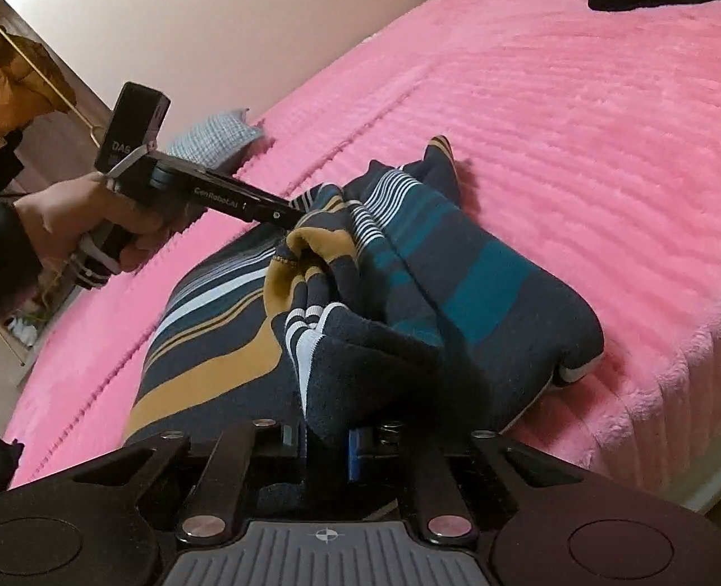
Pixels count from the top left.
- If you stretched a string from point (93, 14) straight to the grey checked cushion at (214, 140), how long would it be? [millimeters] Roughly is fine. Say it as you would aloud.
- Eight hundred sixty-two millimetres
- The grey checked cushion at (214, 140) is it farther from camera than point (72, 172)?
- No
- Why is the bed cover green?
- It isn't green; it's pink.
- I want to know how far point (141, 166) is from the camera. [millimeters] Roughly is fine. Say it as you would aloud.
- Two hundred ninety-three millimetres
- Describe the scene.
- A gripper at the bottom of the view holds part of a dark, striped piece of fabric on a bed with a fluffy pink cover. On the left, a hand holds another black gripper device whose tip reaches the fabric. A greyish cushion lies behind it, near a plain pale wall.
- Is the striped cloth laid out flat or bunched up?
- Bunched up, partly folded.
